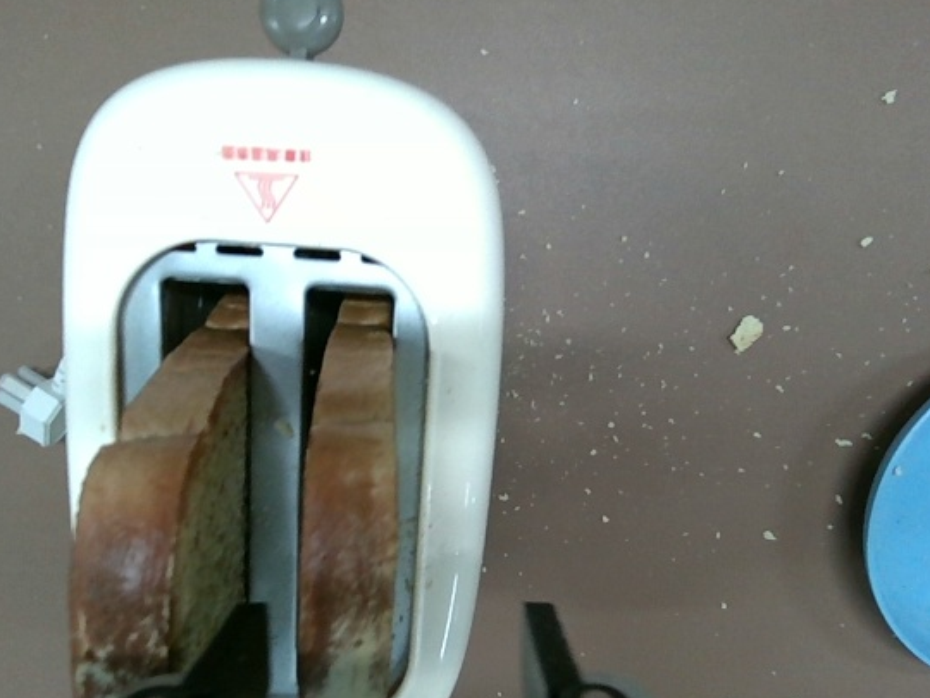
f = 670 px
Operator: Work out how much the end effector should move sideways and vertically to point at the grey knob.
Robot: Left by 2.8 cm / up by 16.6 cm.
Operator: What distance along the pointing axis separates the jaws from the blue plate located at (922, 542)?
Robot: About 20.0 cm.
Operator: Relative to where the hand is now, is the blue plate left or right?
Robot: Right.
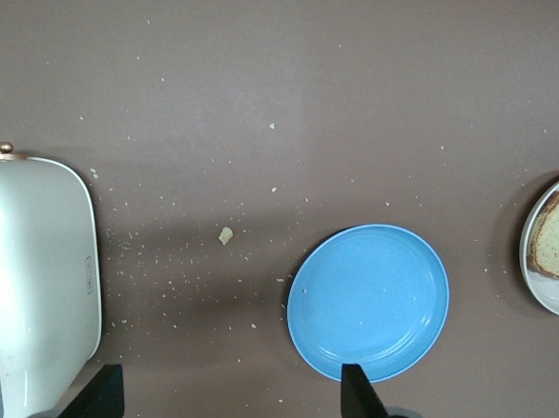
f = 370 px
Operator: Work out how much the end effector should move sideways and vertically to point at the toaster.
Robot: Left by 15.1 cm / up by 1.0 cm.
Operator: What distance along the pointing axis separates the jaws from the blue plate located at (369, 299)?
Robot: About 28.5 cm.
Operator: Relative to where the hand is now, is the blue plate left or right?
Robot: Right.
